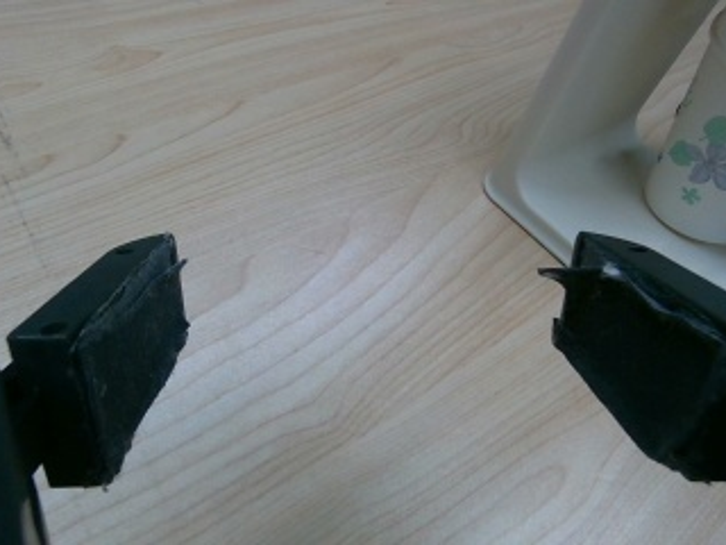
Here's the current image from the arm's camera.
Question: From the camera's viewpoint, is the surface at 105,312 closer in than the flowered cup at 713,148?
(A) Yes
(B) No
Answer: (A)

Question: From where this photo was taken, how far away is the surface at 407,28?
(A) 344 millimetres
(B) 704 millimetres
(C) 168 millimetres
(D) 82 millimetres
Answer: (A)

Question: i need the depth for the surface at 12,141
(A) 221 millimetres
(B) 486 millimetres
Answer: (A)

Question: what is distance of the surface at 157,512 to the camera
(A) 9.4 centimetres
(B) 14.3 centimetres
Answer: (B)

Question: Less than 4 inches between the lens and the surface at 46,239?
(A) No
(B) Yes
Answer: (A)

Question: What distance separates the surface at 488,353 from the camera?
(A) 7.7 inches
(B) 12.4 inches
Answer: (A)

